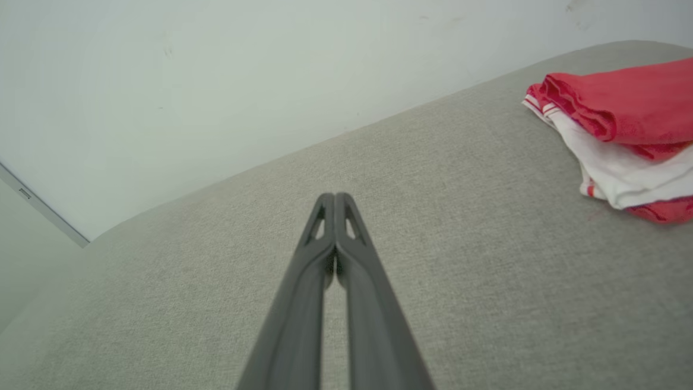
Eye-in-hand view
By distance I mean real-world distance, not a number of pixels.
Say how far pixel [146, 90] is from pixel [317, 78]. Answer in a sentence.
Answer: Between pixel [146, 90] and pixel [317, 78], the distance is 40.1 centimeters.
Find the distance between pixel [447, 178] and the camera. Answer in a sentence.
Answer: The camera is separated from pixel [447, 178] by 27.5 centimeters.
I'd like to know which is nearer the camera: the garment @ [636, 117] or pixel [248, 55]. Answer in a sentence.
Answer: In this photo, of the garment @ [636, 117] and pixel [248, 55], the one closer to the camera is the garment @ [636, 117].
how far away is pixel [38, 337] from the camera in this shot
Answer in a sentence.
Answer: The camera is separated from pixel [38, 337] by 35.3 centimeters.
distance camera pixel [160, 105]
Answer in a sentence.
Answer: Pixel [160, 105] sits 64.6 centimeters from the camera.
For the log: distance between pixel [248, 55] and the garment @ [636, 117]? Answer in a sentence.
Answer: The Euclidean distance from pixel [248, 55] to the garment @ [636, 117] measures 60.1 centimeters.
